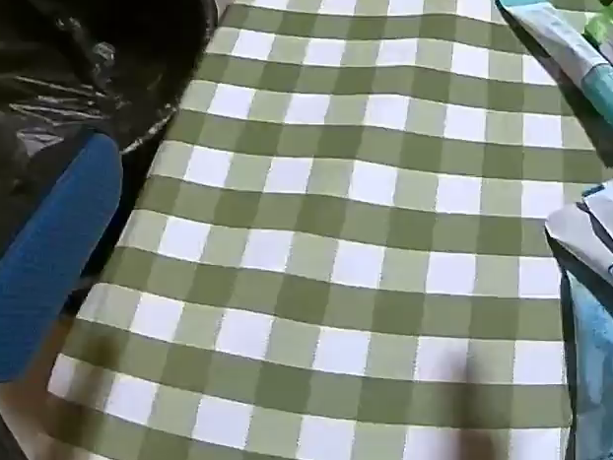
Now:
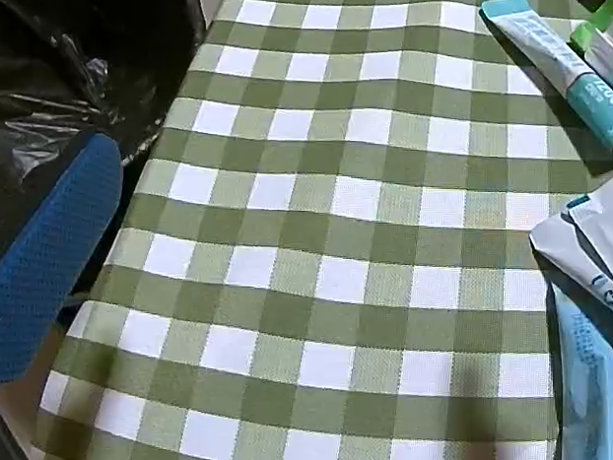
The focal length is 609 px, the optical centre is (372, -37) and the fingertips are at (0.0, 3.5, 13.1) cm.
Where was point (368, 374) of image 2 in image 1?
[383, 360]
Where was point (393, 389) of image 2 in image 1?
[408, 375]
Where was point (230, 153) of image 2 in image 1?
[246, 135]
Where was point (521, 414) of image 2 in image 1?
[535, 401]
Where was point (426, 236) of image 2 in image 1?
[442, 223]
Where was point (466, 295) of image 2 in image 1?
[481, 281]
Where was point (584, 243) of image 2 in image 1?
[600, 231]
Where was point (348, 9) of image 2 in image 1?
out of view
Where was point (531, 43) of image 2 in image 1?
[547, 34]
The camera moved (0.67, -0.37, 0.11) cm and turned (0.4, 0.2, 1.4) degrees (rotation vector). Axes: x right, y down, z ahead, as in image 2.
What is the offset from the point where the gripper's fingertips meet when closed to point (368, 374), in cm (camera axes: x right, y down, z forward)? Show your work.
Match in image 1: (383, 360)
Lens distortion: too large to triangulate
Estimated depth ≈ 14.5 cm
Right of the camera ≈ -0.1 cm
Down from the camera ≈ 11.8 cm
From the fingertips = (right, down, depth) − fingertips = (-0.1, 11.8, 14.5) − (0.0, 3.5, 13.1) = (-0.1, 8.3, 1.4) cm
If I closed now, would that point be between the fingertips? no
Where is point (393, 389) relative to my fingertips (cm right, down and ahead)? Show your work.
Match in image 1: (408, 375)
Lens distortion: too large to triangulate
Estimated depth ≈ 14.1 cm
Right of the camera ≈ 0.6 cm
Down from the camera ≈ 12.0 cm
From the fingertips = (right, down, depth) − fingertips = (0.6, 12.0, 14.1) − (0.0, 3.5, 13.1) = (0.6, 8.5, 1.0) cm
If I closed now, would that point be between the fingertips? no
